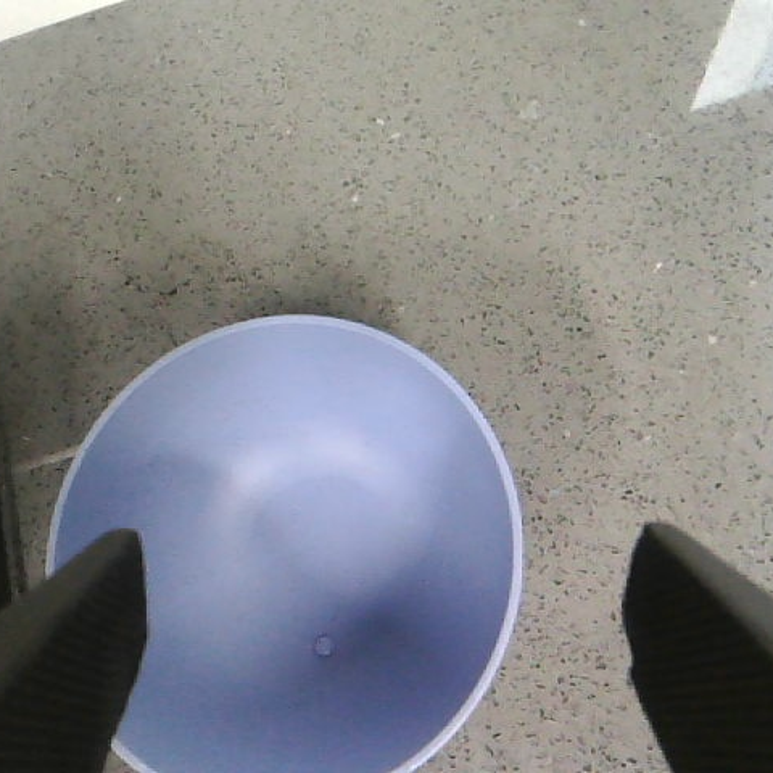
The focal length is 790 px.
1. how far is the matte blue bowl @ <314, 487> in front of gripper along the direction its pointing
About 18.3 cm along the axis.
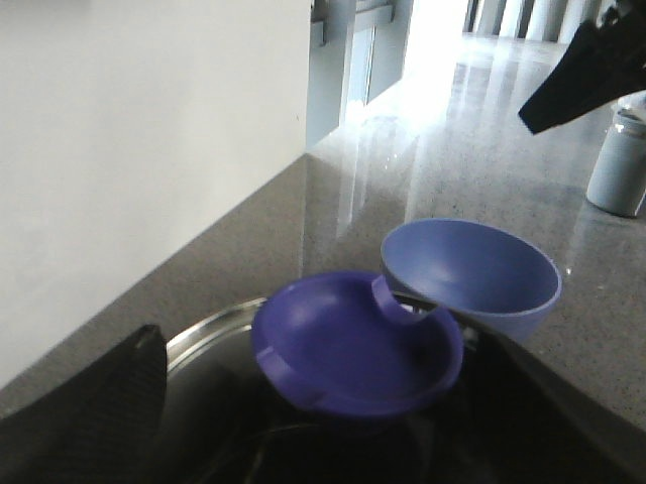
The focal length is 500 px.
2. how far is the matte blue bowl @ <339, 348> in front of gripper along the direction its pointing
About 3.1 cm along the axis.
